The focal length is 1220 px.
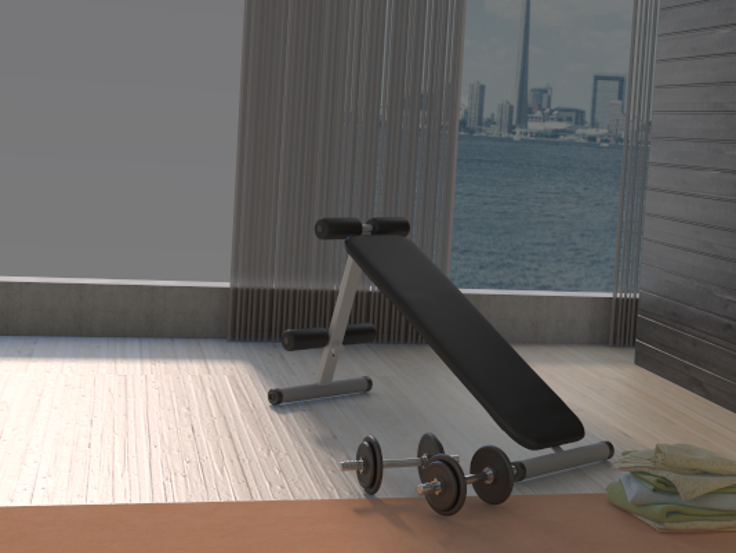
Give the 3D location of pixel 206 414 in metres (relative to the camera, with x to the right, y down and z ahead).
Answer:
(-0.59, 0.51, 4.65)

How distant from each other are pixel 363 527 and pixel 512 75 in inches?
1300

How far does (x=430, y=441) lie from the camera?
3.79 metres

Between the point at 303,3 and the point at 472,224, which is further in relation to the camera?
the point at 472,224

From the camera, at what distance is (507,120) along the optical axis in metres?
35.7

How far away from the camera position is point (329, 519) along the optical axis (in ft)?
11.4

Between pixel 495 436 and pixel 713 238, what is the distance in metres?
1.51

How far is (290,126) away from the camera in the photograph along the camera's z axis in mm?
6084

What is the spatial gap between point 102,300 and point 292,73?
56.5 inches

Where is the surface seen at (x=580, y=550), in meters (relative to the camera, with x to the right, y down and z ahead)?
(0.57, 0.73, 3.29)

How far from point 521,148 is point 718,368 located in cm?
3082

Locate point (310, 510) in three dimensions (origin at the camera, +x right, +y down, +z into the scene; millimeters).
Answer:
(-161, 663, 3546)

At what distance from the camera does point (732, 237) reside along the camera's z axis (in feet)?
16.8

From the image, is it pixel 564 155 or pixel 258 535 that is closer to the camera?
pixel 258 535

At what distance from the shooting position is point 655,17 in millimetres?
6367

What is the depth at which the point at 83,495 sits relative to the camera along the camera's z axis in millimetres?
3614

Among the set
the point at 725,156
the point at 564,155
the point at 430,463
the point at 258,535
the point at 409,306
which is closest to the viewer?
the point at 258,535

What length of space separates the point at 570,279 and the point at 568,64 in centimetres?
628

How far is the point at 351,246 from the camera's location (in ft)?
15.0

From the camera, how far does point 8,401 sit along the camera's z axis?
4710 millimetres

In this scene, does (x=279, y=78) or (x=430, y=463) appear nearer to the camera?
(x=430, y=463)

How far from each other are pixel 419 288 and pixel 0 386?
5.64 ft

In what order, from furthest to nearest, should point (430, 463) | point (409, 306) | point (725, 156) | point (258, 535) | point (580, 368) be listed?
point (580, 368), point (725, 156), point (409, 306), point (430, 463), point (258, 535)
